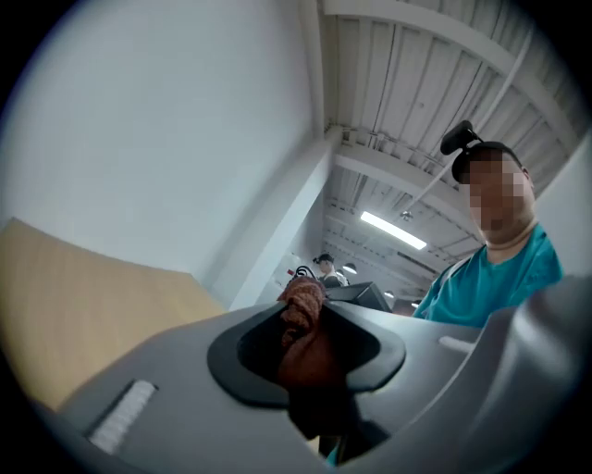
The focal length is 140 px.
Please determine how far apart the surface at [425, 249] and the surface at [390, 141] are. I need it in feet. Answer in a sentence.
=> The distance is about 8.4 ft.
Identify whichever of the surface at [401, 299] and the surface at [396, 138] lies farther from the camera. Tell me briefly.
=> The surface at [401, 299], by depth.
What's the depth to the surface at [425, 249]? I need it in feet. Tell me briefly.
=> Close to 8.1 ft.
